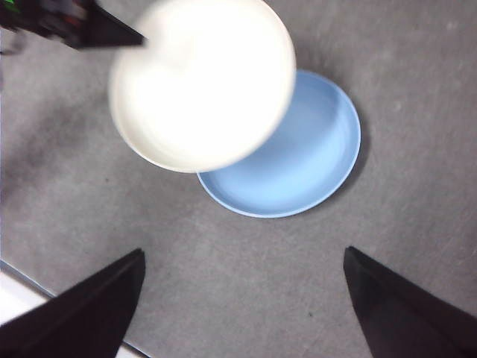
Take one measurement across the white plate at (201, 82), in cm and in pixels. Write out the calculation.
Real size ~ 20.4 cm
Edge pixels: (108, 86), (293, 86)
Size in pixels = 293 - 108 = 185 px
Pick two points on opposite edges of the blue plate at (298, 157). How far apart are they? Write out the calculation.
Real size ~ 18.8 cm
Edge pixels: (237, 212), (349, 97)
Size in pixels = sqrt((349 - 237)**2 + (212 - 97)**2) = 161 px
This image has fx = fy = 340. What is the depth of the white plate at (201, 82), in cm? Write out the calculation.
Distance = focal length * real size / size in pixels = 340 * 20.4 / 185 = 37.5 cm
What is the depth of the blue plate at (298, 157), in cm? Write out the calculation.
Distance = focal length * real size / size in pixels = 340 * 18.8 / 161 = 39.7 cm
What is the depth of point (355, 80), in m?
0.44
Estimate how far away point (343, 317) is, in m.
0.32
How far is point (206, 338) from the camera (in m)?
0.35
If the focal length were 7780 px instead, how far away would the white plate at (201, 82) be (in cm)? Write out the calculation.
Distance = focal length * real size / size in pixels = 7780 * 20.4 / 185 = 857.9 cm
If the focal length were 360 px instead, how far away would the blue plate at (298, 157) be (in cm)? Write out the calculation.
Distance = focal length * real size / size in pixels = 360 * 18.8 / 161 = 42.0 cm
